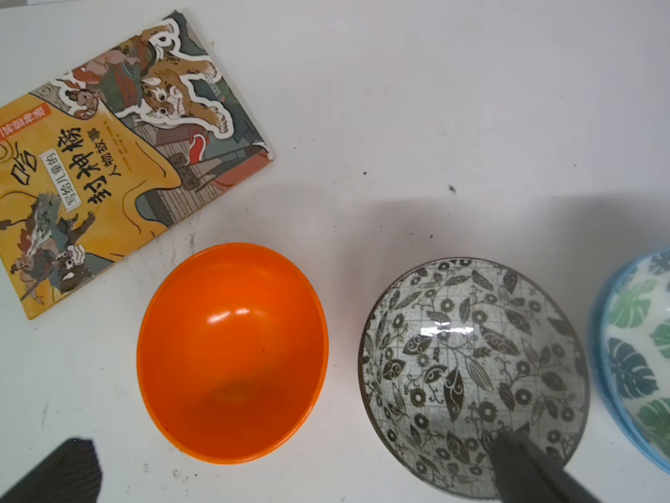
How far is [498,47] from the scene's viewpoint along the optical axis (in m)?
0.381

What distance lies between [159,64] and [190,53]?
3.0 centimetres

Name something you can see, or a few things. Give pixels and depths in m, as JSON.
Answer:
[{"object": "black-white bowl", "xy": [472, 373], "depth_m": 0.286}, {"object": "picture book", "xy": [105, 158], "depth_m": 0.340}, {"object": "orange bowl", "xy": [232, 351], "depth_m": 0.286}]

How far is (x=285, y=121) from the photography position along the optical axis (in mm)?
362

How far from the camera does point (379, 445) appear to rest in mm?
302

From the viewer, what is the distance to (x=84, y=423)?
0.301 meters

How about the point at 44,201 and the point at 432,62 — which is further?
the point at 432,62

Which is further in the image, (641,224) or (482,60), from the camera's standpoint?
(482,60)

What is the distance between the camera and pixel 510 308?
0.881 feet

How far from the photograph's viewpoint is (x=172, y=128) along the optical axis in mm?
348

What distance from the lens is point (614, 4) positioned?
392 millimetres

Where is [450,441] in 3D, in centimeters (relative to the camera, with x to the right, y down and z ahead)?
(6.7, 10.5, 26.9)

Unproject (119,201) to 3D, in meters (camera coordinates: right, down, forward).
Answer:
(-0.182, -0.040, 0.334)

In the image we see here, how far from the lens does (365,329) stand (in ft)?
0.822

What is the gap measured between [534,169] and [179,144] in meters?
0.294

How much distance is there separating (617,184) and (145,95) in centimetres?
39.7

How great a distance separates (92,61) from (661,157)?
19.12 inches

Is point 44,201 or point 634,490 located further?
point 44,201
